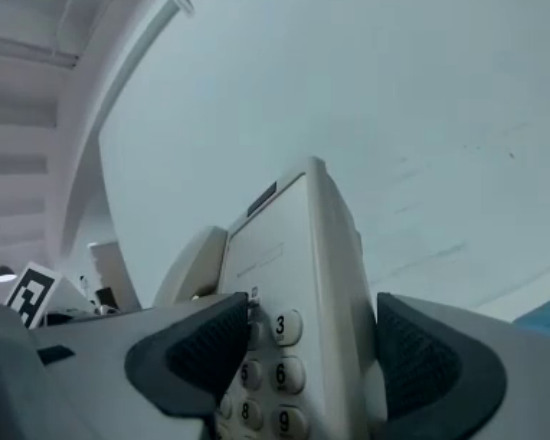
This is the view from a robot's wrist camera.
Looking at the spot at (x=464, y=279) and the spot at (x=268, y=338), the one further back is the spot at (x=464, y=279).
From the viewpoint of this photo, the spot at (x=454, y=23) is 9.6 inches away.
Measured from the camera, the farther of the spot at (x=425, y=260) and the spot at (x=239, y=207) is the spot at (x=239, y=207).
As far as I can tell, the spot at (x=203, y=306) is 3.3 inches from the camera.
The 3D distance between the spot at (x=239, y=207) and the spot at (x=425, y=260) comes to 18.8 inches.
The distance from the camera to the spot at (x=500, y=173) is 10.6 inches.
The spot at (x=464, y=279) and the spot at (x=268, y=338) are 17.9 inches apart.
